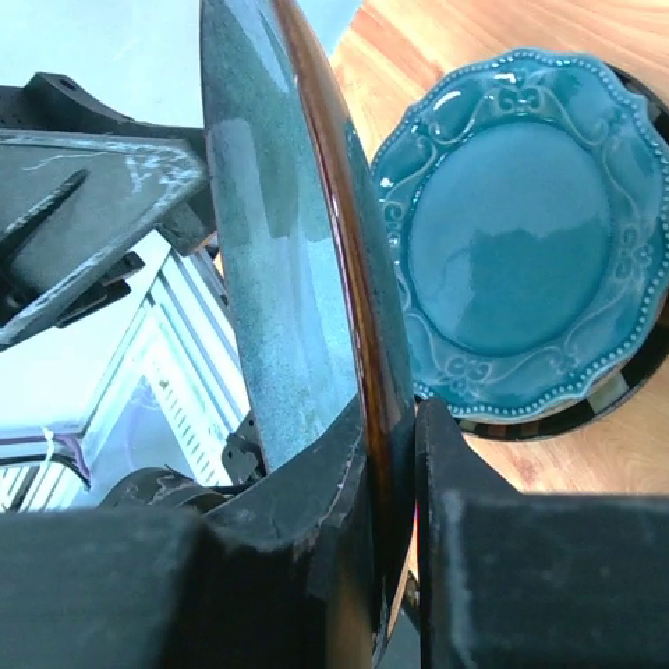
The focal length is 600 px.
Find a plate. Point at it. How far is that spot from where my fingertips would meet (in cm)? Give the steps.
Where the fingertips would meet: pixel (400, 403), depth: about 14.9 cm
Plate: pixel (527, 174), depth: about 33.8 cm
Ahead = object depth - fingertip depth = 33.8 - 14.9 = 18.9 cm
Right of the fingertips: about 6.4 cm
Down from the fingertips: about -10.6 cm
Total distance = sqrt(ahead^2 + right^2 + down^2) = sqrt(18.9^2 + 6.4^2 + (-10.6)^2) = 22.6 cm
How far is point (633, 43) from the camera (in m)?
0.336
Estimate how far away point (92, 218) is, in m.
0.181
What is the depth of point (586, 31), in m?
0.353
